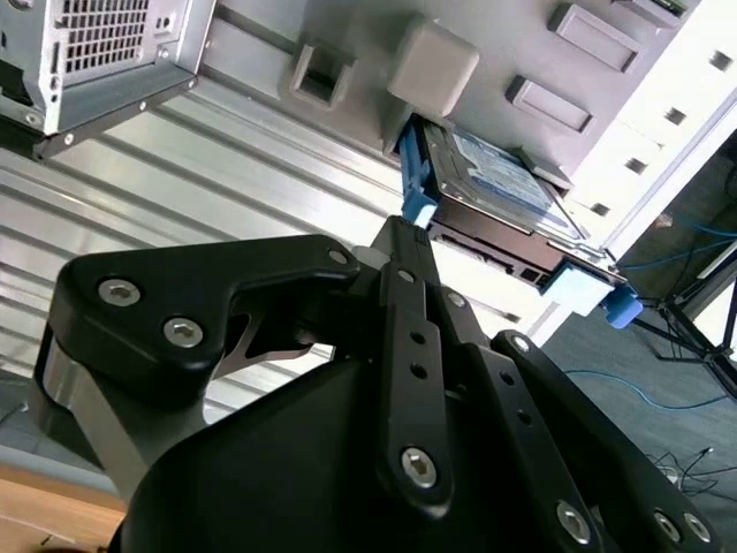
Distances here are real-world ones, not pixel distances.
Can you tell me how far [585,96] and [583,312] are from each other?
17.0 cm

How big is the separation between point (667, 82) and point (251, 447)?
14.23 inches

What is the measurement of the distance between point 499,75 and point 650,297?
118.0 cm

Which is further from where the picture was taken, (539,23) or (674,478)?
(674,478)

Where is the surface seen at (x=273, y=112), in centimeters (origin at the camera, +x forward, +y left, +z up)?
(32.7, 6.7, 11.6)

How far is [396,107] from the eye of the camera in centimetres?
30.4

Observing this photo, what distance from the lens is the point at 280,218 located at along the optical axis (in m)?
0.371

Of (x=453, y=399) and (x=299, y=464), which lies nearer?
(x=299, y=464)

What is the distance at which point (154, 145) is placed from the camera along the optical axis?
1.125 ft

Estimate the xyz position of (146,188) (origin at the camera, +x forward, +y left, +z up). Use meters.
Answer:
(0.361, 0.176, 0.068)

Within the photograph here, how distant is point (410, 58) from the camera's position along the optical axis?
173mm

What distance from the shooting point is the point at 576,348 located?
148.3cm

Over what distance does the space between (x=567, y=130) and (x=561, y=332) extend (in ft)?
4.169

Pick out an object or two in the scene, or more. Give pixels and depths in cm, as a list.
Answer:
- disk [501,173]: 26.1 cm

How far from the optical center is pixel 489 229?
0.197 meters

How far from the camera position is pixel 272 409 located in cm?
7.1

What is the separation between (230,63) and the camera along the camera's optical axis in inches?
12.23

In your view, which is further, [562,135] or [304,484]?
[562,135]
